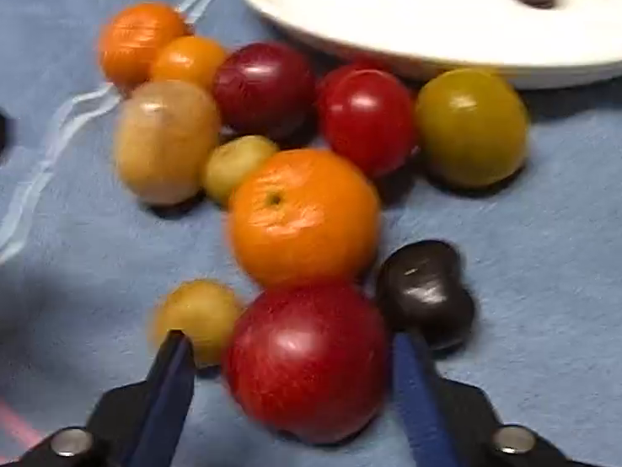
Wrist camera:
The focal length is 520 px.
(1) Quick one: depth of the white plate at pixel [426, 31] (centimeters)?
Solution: 22.5 cm.
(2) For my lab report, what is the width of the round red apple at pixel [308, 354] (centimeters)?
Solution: 3.9 cm.
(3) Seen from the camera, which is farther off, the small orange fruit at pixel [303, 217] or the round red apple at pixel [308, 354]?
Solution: The small orange fruit.
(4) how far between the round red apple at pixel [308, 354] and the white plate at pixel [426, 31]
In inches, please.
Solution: 6.8 in.
